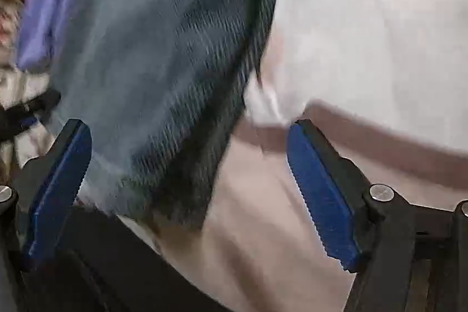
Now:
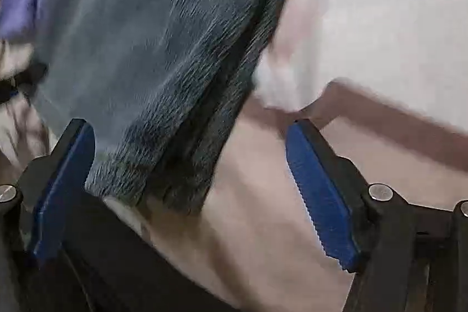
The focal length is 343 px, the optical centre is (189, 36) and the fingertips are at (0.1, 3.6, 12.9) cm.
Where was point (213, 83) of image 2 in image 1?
[208, 107]
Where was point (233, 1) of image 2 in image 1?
[224, 29]
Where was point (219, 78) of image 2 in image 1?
[213, 103]
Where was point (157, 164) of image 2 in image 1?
[161, 183]
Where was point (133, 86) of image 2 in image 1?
[139, 111]
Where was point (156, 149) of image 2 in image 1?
[159, 170]
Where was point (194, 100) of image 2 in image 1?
[191, 123]
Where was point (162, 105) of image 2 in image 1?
[164, 128]
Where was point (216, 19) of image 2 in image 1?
[210, 46]
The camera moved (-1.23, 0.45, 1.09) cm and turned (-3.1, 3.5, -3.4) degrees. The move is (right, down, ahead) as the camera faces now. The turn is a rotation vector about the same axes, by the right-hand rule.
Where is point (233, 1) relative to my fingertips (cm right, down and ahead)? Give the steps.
Same point in image 1: (224, 29)
Lens distortion: small
Without the rotation = (224, 29) rotated by (3.1, -3.5, 3.4) degrees = (204, 12)
Parallax in x = 204 - 233 = -29 px
Pixels from centre = 204 - 189 = 15 px
Depth = (focal length * move right - pixels from centre * move ahead) / parallax = (343 * (-1.23) - 15 * 1.09) / (-29) = (-421.89 - 16.35) / (-29) = -438.24 / (-29) = 15.1 cm
Right of the camera = (x - centre x) * depth / focal length = (233 - 189) * 15.1 / 343 = 1.9 cm
Down from the camera = (y - centre y) * depth / focal length = (1 - 36) * 15.1 / 343 = -1.5 cm
Offset = (right, down, depth) - fingertips = (1.9, -1.5, 15.1) - (0.1, 3.6, 12.9) = (1.8, -5.1, 2.2) cm
Between the fingers? no
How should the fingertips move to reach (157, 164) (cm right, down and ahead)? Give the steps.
Same point in image 1: (161, 183)
Lens distortion: noticeable, but triangulation still works here
Without the rotation = (161, 183) rotated by (3.1, -3.5, 3.4) degrees = (133, 160)
Parallax in x = 133 - 157 = -24 px
Pixels from centre = 133 - 189 = -56 px
Depth = (focal length * move right - pixels from centre * move ahead) / parallax = (343 * (-1.23) - (-56) * 1.09) / (-24) = (-421.89 - (-61.04)) / (-24) = -360.85 / (-24) = 15.0 cm
Right of the camera ~ -1.5 cm
Down from the camera ~ 5.9 cm
Offset = (right, down, depth) - fingertips = (-1.5, 5.9, 15.0) - (0.1, 3.6, 12.9) = (-1.6, 2.3, 2.1) cm
Between the fingers? no
